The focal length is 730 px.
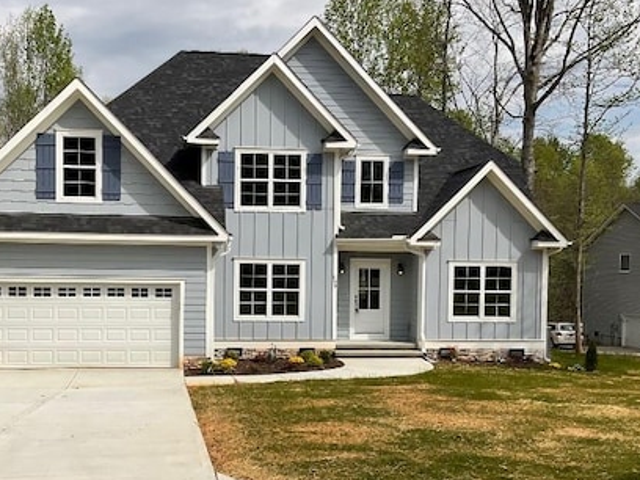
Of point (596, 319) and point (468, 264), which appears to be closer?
point (468, 264)

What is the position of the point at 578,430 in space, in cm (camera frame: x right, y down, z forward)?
(341, 254, 989)

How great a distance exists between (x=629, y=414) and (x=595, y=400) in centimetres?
146

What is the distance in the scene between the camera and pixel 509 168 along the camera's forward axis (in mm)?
22000

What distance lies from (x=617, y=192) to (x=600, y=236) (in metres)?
4.10

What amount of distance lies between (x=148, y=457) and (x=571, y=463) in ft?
14.9

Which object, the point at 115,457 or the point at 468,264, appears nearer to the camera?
the point at 115,457

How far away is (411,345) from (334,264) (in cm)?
298

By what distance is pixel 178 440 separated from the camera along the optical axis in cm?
863

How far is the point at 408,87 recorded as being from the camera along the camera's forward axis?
114ft

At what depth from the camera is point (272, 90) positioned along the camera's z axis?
17645 mm

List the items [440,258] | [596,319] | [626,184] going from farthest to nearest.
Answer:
1. [626,184]
2. [596,319]
3. [440,258]

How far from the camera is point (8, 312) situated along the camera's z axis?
14.8 meters

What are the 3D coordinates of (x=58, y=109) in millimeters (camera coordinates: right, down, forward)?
(-5519, -2768, 15320)

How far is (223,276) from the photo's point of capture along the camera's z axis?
1735cm

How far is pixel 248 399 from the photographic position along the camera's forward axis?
1197 cm

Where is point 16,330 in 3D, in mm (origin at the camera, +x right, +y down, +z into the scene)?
(-6359, 1880, 14848)

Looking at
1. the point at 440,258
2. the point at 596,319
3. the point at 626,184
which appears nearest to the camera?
the point at 440,258

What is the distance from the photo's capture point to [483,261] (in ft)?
61.1

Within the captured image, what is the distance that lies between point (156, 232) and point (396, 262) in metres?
6.89

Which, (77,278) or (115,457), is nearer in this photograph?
(115,457)

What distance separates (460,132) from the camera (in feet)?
75.3

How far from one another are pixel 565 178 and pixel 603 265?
5.67 m
